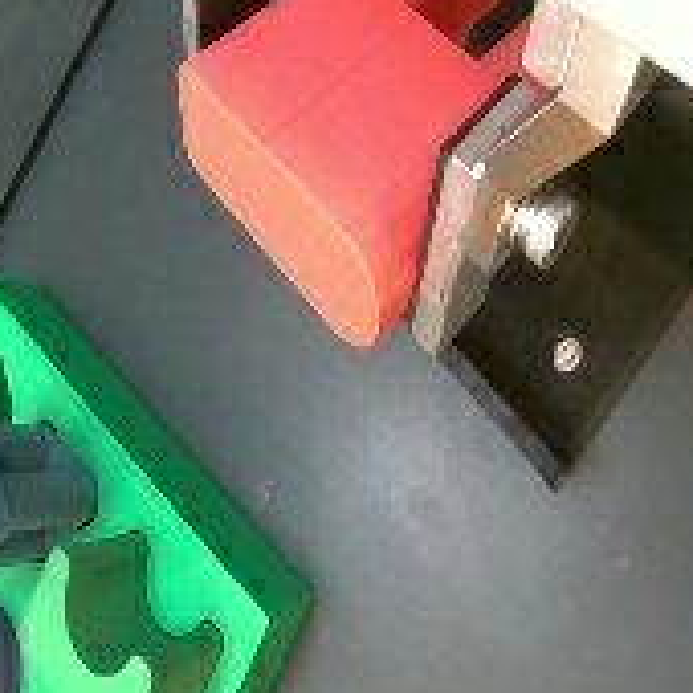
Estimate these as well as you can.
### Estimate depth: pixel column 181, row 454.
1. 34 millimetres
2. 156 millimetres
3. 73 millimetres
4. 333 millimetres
4

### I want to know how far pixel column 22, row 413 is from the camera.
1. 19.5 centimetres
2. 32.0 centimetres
2

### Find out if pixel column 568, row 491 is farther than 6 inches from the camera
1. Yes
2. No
1

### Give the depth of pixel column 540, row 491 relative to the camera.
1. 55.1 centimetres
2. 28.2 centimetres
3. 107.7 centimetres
2

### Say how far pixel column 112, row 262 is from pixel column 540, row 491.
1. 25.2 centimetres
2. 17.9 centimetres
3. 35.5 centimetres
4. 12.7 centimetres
1

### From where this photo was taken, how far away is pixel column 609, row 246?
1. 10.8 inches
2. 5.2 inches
1

